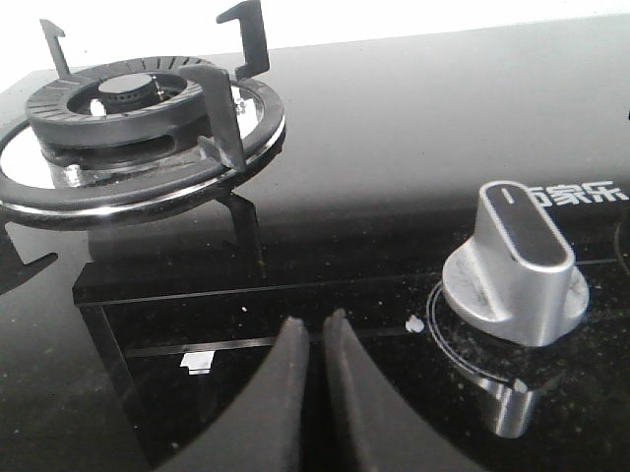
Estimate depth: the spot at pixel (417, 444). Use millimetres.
Roughly 67 millimetres

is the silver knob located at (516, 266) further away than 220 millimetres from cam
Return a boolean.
False

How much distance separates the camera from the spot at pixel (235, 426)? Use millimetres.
Roughly 70 millimetres

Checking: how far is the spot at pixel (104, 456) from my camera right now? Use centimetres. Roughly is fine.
Roughly 14 centimetres

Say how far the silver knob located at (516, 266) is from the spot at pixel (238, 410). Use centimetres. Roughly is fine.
Roughly 8 centimetres

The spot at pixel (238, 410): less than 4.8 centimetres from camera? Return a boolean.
False

